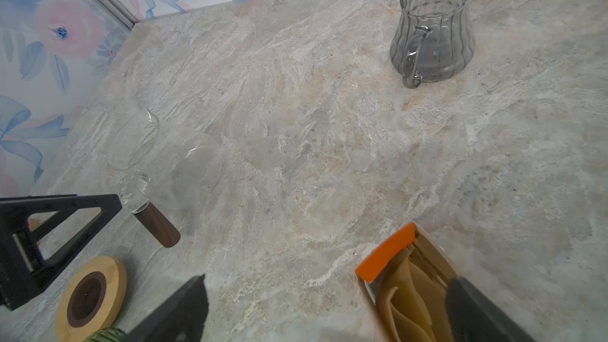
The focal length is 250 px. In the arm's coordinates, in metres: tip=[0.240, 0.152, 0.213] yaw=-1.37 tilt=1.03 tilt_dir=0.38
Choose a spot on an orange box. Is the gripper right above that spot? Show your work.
Orange box: at (384, 252)
Going straight down, the gripper lands at: (364, 296)
Gap right in the picture ≈ 0.016 m
Gap up in the picture ≈ 0.024 m
Picture right, in the arm's axes = (cos(yaw), sin(yaw)) = (cos(-1.37), sin(-1.37)) = (0.199, -0.980)
Picture up, in the arm's axes = (-sin(yaw), cos(yaw)) = (0.980, 0.199)
Move = gap right × picture right + gap up × picture up = 0.016 × (0.199, -0.980) + 0.024 × (0.980, 0.199) = (0.027, -0.011) m
Target = tip + move = (0.240, 0.152) + (0.027, -0.011) = (0.267, 0.141) m
Length of the move = √(0.027² + (-0.011)²) = 0.029 m
Lined up (within 0.02 m)? 0.029 ≥ 0.02, so no
